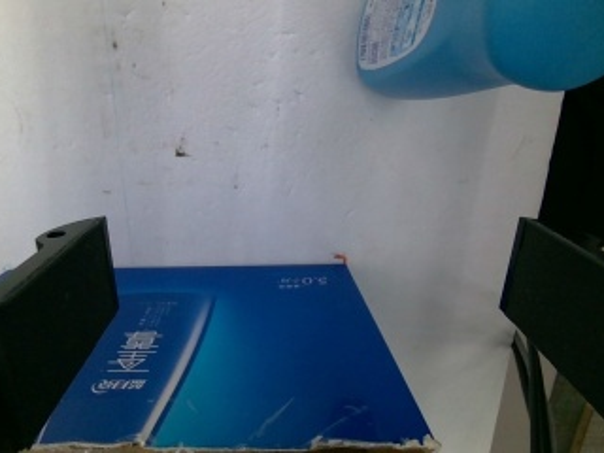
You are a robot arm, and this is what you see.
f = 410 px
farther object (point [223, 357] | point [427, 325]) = Point [427, 325].
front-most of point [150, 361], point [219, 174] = Point [150, 361].
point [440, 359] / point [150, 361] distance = 24.6cm.
